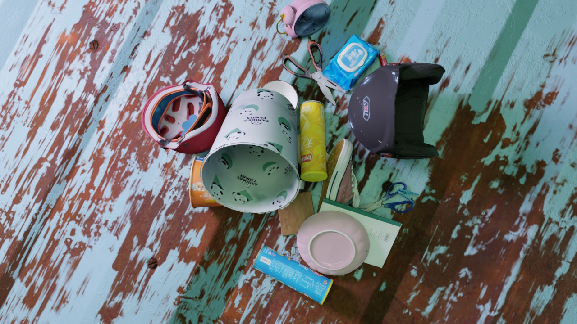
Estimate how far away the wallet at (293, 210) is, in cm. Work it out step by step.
Edges: (310, 191), (282, 235)
Real size across the view ~ 14.5 cm
Size in pixels = sqrt((310 - 282)**2 + (235 - 191)**2) = 52 px
Focal length ~ 410 px
Depth = focal length * real size / size in pixels = 410 * 14.5 / 52 = 114.3 cm
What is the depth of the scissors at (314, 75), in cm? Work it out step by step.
Edges: (282, 63), (336, 103)
Real size across the view ~ 19.3 cm
Size in pixels = sqrt((336 - 282)**2 + (103 - 63)**2) = 67 px
Depth = focal length * real size / size in pixels = 410 * 19.3 / 67 = 118.1 cm
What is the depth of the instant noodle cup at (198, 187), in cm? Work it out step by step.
Edges: (196, 154), (214, 206)
Real size across the view ~ 15.2 cm
Size in pixels = sqrt((214 - 196)**2 + (206 - 154)**2) = 55 px
Depth = focal length * real size / size in pixels = 410 * 15.2 / 55 = 113.3 cm
